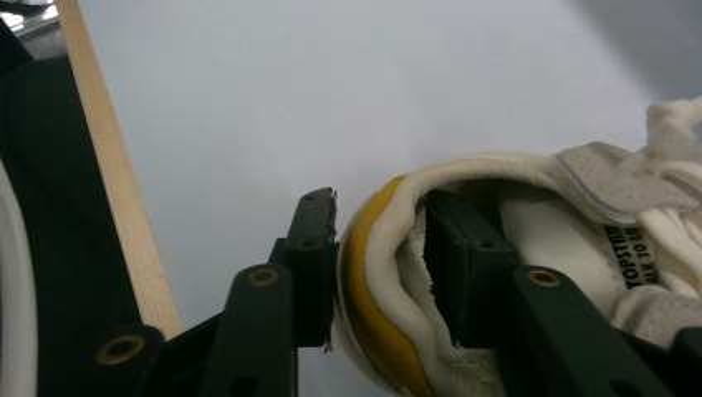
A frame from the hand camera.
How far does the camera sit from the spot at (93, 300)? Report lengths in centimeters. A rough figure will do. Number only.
21

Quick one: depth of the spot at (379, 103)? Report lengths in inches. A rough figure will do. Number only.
6

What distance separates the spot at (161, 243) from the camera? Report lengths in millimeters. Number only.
149

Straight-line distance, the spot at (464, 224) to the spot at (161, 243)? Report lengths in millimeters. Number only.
125

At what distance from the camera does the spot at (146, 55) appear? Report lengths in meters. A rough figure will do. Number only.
0.18

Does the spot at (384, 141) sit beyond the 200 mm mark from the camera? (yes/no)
No.

